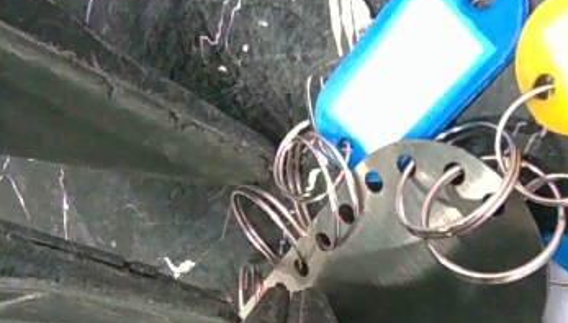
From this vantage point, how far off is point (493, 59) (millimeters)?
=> 112 millimeters
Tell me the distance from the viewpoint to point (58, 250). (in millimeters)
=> 123 millimeters
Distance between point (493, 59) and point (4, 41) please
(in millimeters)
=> 83 millimeters
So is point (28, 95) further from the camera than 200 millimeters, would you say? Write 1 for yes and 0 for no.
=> 0
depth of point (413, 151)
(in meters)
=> 0.122 meters
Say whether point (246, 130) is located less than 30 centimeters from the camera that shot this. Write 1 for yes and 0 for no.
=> 1
